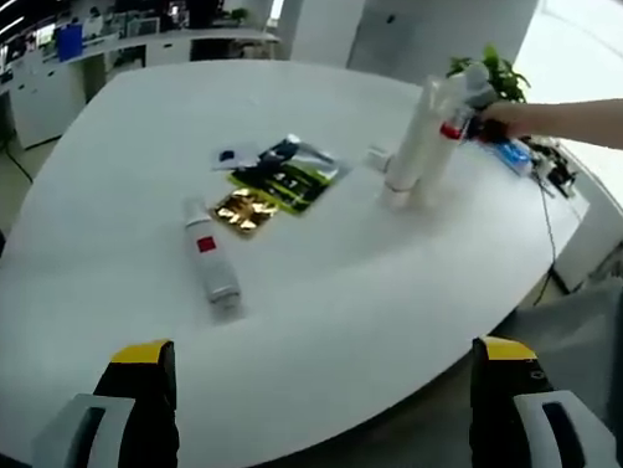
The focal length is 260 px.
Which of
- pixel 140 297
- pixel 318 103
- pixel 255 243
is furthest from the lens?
pixel 318 103

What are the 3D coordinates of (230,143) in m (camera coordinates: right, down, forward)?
(-0.129, -0.143, 0.387)

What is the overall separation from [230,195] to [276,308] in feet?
0.505

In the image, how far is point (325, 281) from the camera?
0.248 m

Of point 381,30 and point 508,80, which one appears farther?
point 381,30

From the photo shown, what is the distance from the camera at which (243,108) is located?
1.620 ft

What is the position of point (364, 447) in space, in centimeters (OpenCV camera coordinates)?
(3.9, 16.1, 14.7)

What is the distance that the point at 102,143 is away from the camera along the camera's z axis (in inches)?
13.12

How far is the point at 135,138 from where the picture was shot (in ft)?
1.171

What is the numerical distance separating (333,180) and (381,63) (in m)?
3.116

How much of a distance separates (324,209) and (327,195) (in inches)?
1.09

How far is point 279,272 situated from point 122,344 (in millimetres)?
161

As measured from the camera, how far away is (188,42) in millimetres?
1560

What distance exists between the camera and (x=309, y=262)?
26.0cm

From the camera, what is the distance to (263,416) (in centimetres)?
15.3

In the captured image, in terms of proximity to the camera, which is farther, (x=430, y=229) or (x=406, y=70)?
(x=406, y=70)

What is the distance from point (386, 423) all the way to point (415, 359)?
0.066 m

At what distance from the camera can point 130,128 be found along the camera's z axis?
377 mm

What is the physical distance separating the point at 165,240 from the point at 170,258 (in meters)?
0.026

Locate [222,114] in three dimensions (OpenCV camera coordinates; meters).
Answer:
(-0.174, -0.232, 0.457)

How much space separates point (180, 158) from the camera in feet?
1.107

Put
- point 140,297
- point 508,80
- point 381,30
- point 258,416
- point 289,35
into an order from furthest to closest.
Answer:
1. point 381,30
2. point 289,35
3. point 508,80
4. point 140,297
5. point 258,416

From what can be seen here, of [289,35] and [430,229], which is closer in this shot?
[430,229]
